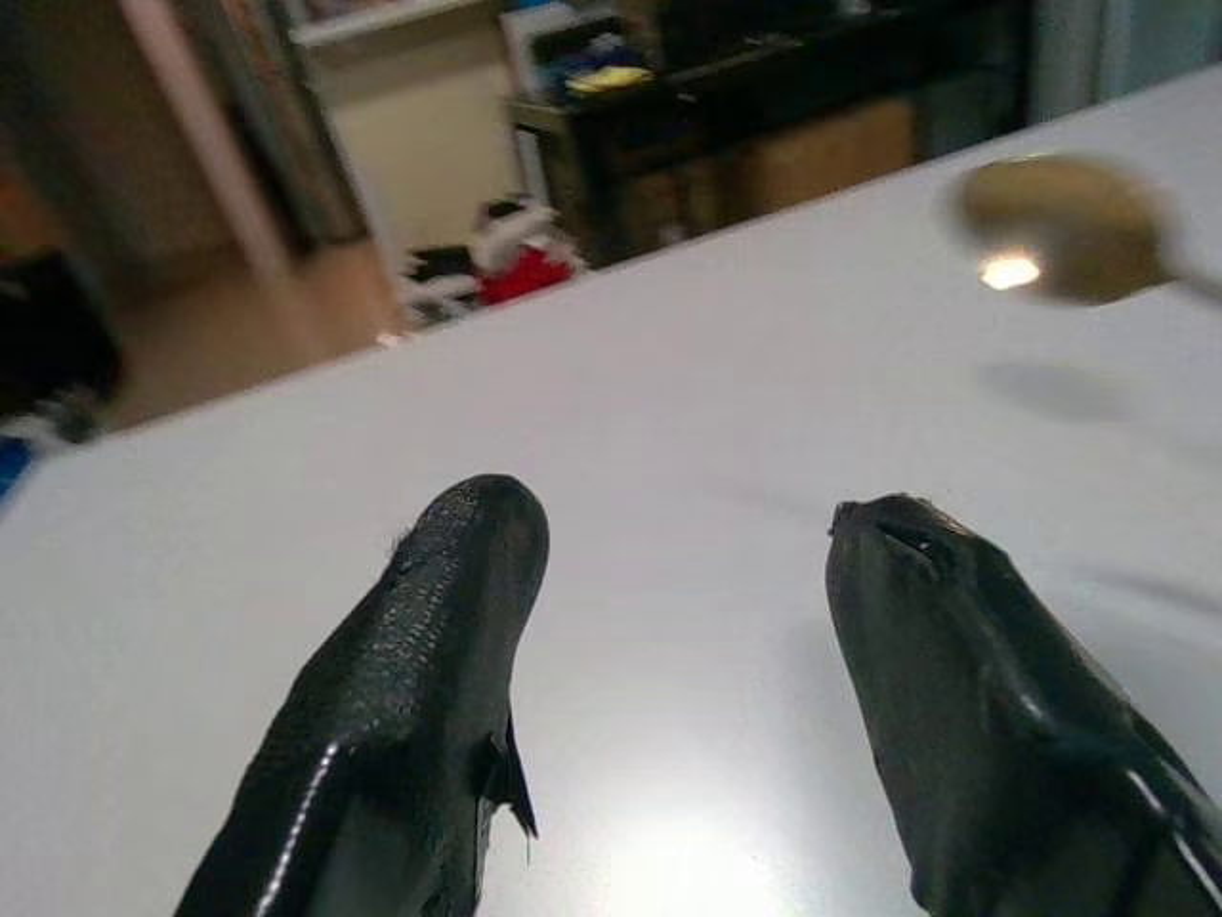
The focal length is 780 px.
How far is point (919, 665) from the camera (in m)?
0.08
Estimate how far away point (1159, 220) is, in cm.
20.3
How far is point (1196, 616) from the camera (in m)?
0.24
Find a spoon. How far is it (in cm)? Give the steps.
Pixel: (1072, 230)
Edge pixels: (1089, 159), (1089, 304)
Size in the image = 304 − 159 = 145 px
Actual size ≈ 4.0 cm
Depth = focal length × actual size / size in the image = 780 × 4.0 / 145 = 21.5 cm
